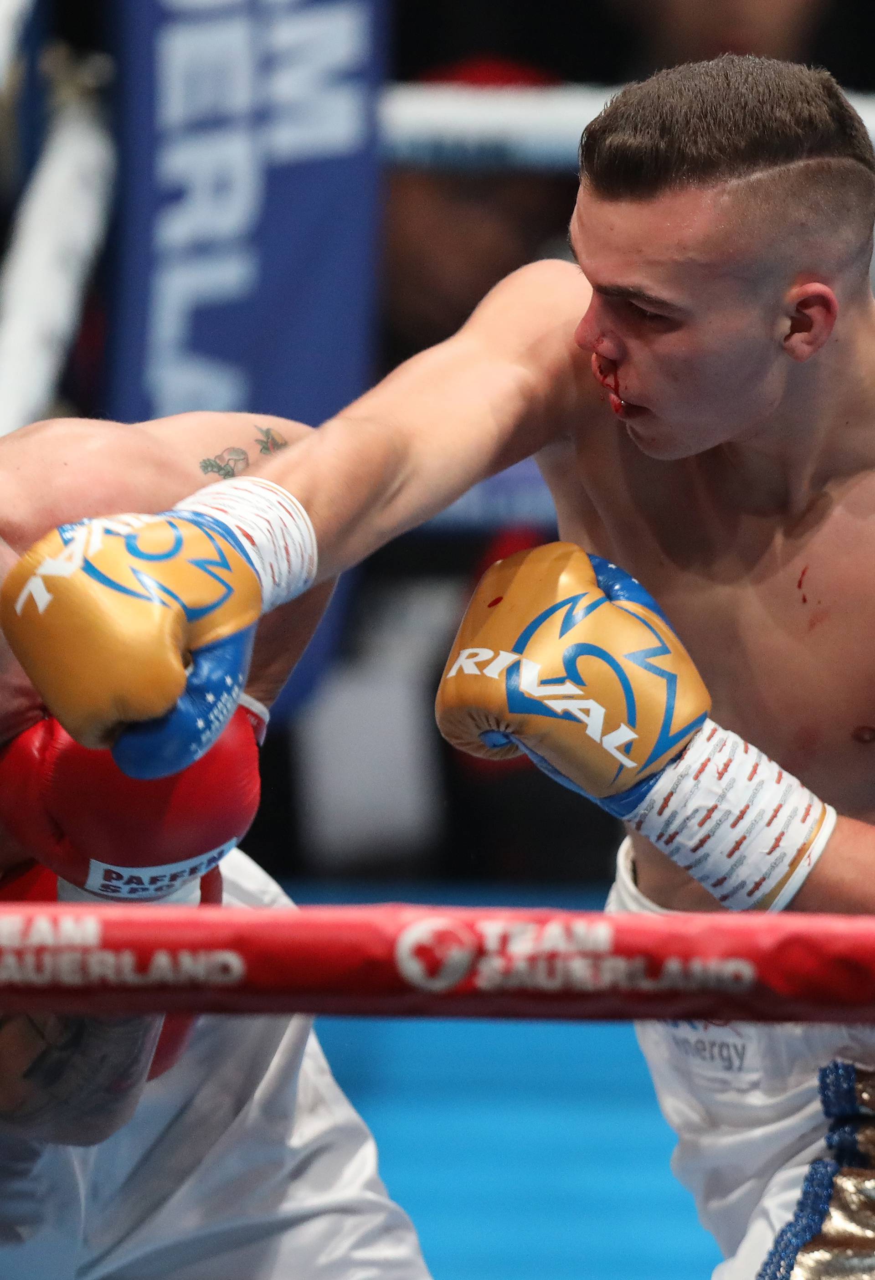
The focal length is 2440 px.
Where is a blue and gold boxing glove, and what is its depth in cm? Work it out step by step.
Location: (572, 676)
Opposite edges: (472, 602), (677, 753)
Size in pixels = √((677 - 472)² + (753 - 602)²) = 255 px
Real size ≈ 14.5 cm
Distance = focal length · real size / size in pixels = 2440 · 14.5 / 255 = 138.7 cm
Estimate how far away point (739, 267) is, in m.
1.354
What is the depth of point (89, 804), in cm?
130.8
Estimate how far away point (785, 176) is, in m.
1.353
